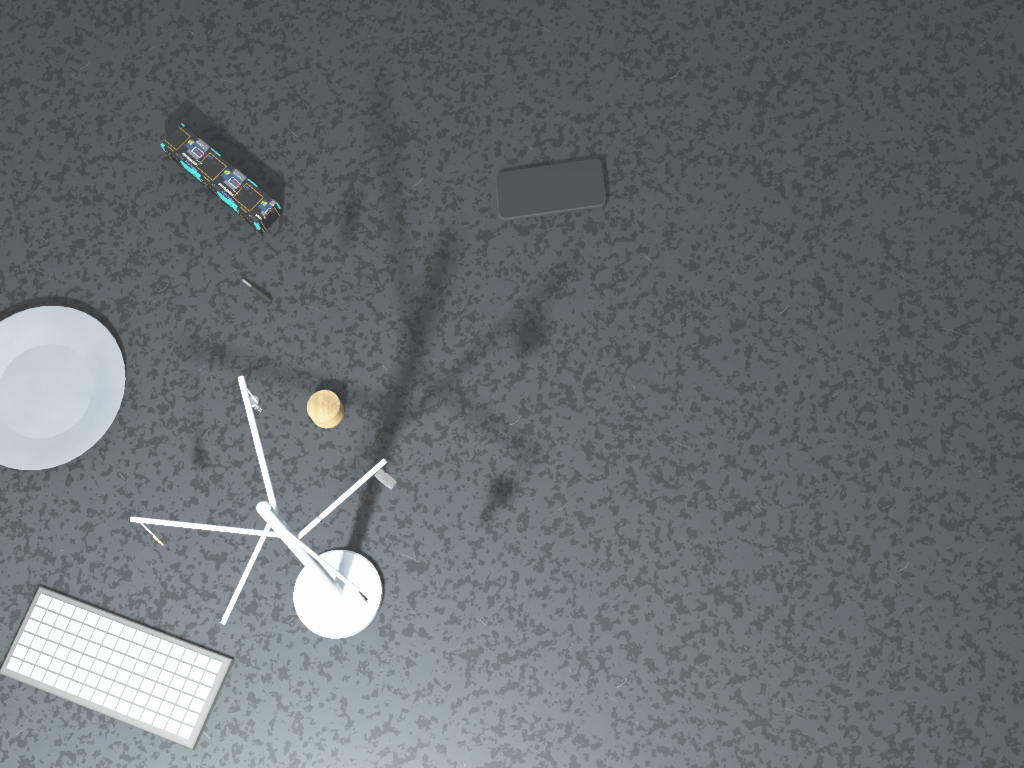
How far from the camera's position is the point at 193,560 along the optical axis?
10.682 ft

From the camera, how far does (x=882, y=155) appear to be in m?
3.301

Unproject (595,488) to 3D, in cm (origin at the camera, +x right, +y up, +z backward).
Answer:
(11.3, -14.1, -319.9)

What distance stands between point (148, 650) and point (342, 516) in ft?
1.042

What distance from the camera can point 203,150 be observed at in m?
3.433

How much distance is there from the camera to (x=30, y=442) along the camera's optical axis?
335.0 cm

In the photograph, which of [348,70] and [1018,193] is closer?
[1018,193]

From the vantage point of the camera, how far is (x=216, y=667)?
3179mm

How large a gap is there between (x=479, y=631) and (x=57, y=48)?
113.6 cm

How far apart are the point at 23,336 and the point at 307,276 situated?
42.0 cm

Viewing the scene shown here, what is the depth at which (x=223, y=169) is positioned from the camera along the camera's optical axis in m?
3.417

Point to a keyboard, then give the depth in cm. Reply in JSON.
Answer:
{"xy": [117, 667], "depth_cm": 320.5}

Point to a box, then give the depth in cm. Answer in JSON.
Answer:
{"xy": [222, 178], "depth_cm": 341.2}

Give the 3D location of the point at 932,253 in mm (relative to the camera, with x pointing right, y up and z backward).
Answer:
(575, 178, -3239)

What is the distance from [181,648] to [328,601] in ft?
0.686

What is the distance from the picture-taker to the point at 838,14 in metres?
3.388

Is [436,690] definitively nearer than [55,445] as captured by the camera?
Yes

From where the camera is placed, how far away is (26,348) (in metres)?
3.405
